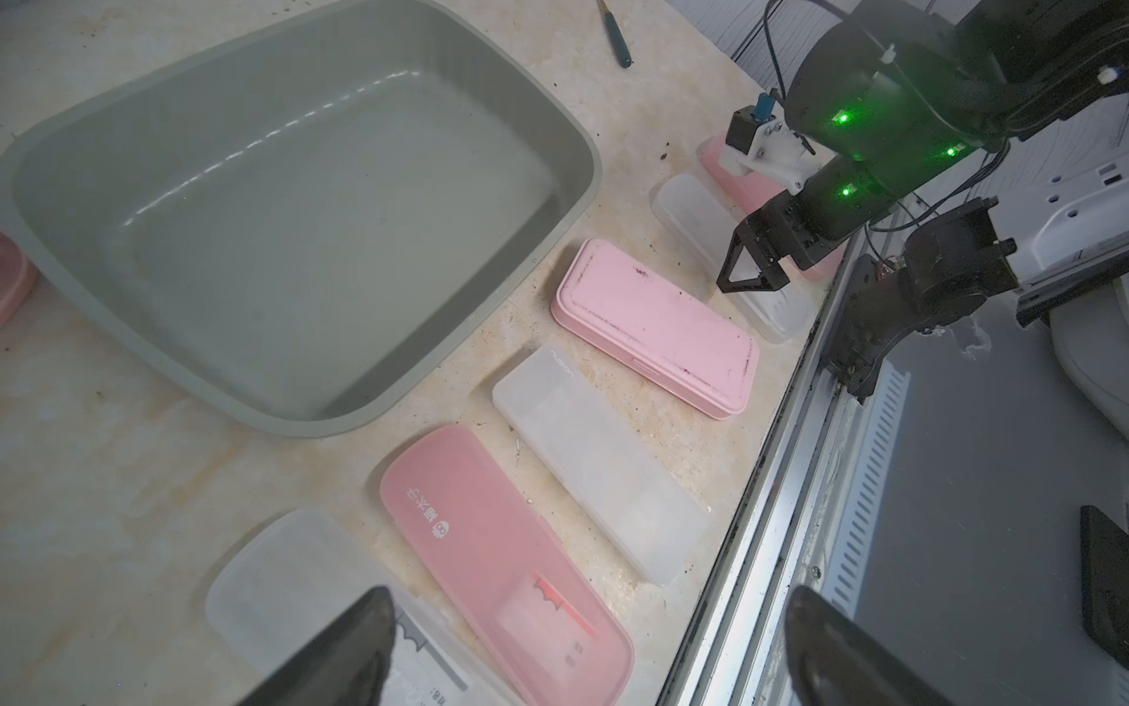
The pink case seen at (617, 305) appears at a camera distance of thirty-five centimetres.
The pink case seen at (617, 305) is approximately nine centimetres in width.
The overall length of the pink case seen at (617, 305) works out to twenty centimetres.
